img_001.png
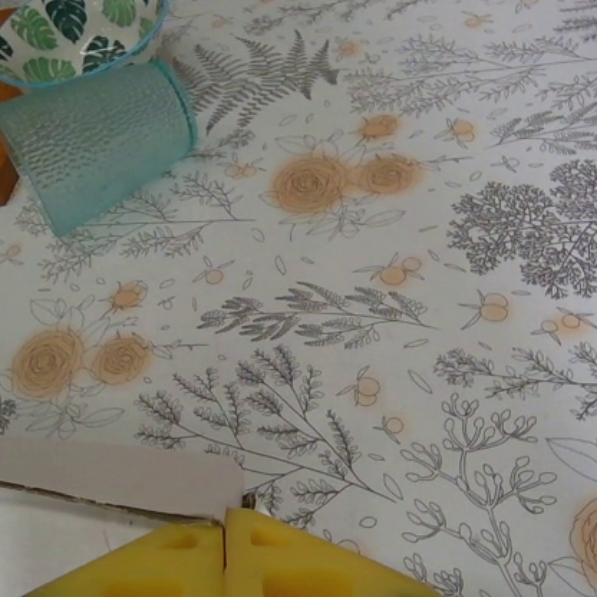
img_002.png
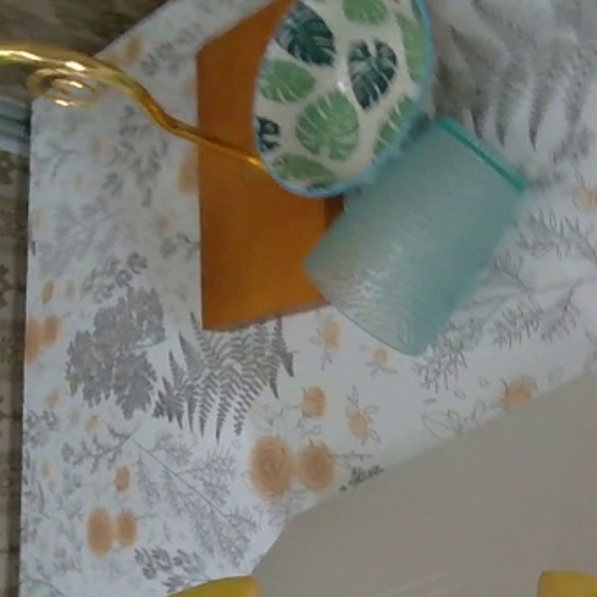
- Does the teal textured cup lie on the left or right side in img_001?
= left
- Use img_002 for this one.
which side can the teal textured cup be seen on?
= right
